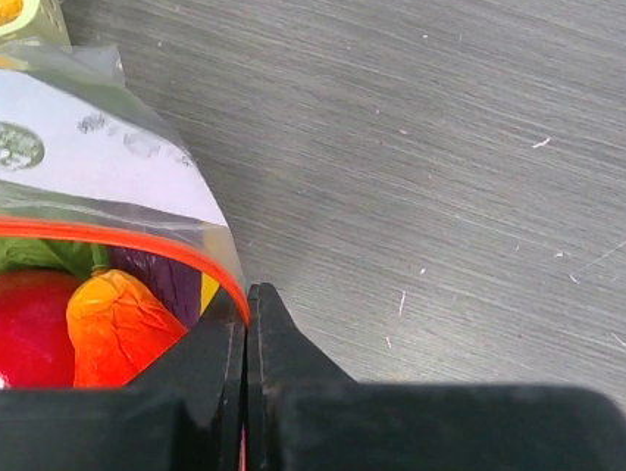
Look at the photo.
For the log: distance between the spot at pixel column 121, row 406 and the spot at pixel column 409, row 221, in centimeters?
35.9 centimeters

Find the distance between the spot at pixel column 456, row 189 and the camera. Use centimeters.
38.5 centimeters

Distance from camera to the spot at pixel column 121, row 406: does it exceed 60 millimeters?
Nope

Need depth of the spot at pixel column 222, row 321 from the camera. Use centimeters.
11.2 centimeters

